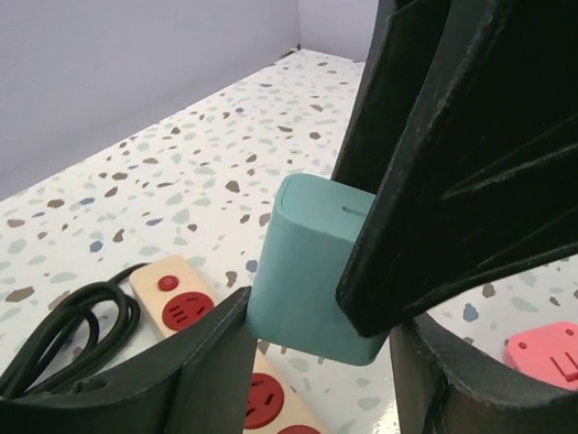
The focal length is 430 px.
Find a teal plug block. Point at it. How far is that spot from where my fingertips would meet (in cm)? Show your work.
Where the fingertips would meet: pixel (323, 298), depth ≈ 14.8 cm
Teal plug block: pixel (319, 215), depth ≈ 10.6 cm
Ahead = object depth − fingertip depth = 10.6 − 14.8 = -4.2 cm
Right of the fingertips ≈ 0.1 cm
Down from the fingertips ≈ -2.7 cm
Distance = √(ahead² + right² + down²) = √((-4.2)² + 0.1² + (-2.7)²) = 5.0 cm
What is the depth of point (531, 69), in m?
0.075
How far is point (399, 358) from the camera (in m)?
0.121
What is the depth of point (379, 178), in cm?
12.6
